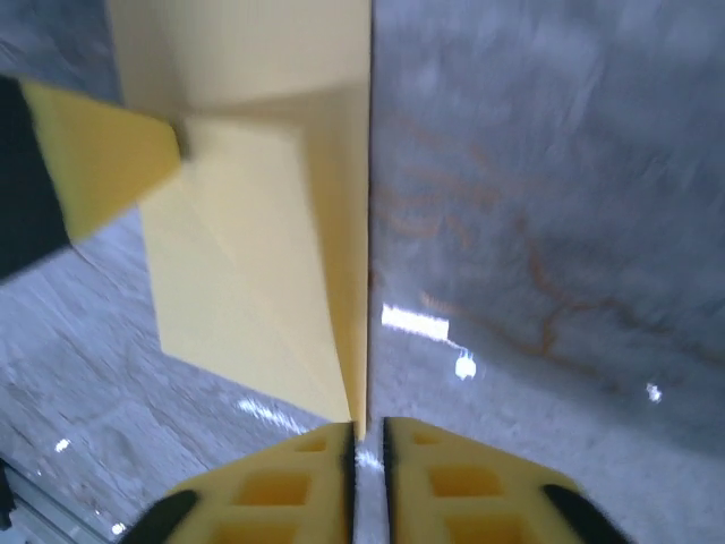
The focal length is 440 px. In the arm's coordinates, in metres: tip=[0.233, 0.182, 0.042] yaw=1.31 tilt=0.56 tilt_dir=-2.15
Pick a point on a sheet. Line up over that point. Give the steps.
Sheet: pixel (259, 283)
Going straight down, the gripper lands at: (427, 376)
Offset right in the picture: about -0.057 m
Offset up in the picture: about 0.019 m
Picture right, in the arm's axes = (cos(yaw), sin(yaw)) = (cos(1.31), sin(1.31)) = (0.258, 0.966)
Picture up, in the arm's axes = (-sin(yaw), cos(yaw)) = (-0.966, 0.258)
Move = offset right * picture right + offset up * picture up = -0.057 * (0.258, 0.966) + 0.019 * (-0.966, 0.258) = (-0.033, -0.050) m
Target = tip + move = (0.233, 0.182) + (-0.033, -0.050) = (0.200, 0.132) m
Length of the move = sqrt((-0.033)^2 + (-0.050)^2) = 0.060 m
Lined up before moving (within 0.02 m)? 0.060 >= 0.02, so no
